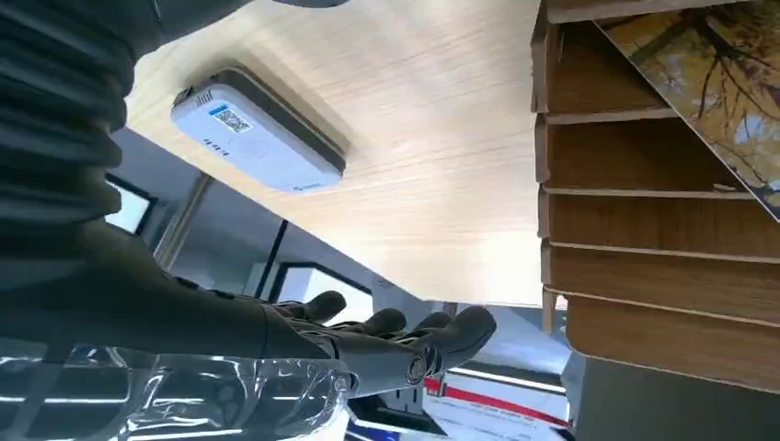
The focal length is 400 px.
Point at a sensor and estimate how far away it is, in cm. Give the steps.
Pixel: (258, 138)
Endpoints: (192, 86), (336, 182)
Apparent size = sqrt((336 - 192)**2 + (182 - 86)**2) = 173 px
Physical size ~ 12.3 cm
Depth = focal length * physical size / apparent size = 400 * 12.3 / 173 = 28.4 cm
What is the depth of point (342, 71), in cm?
25.0
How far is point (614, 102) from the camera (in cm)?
11.2
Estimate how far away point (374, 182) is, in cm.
37.1
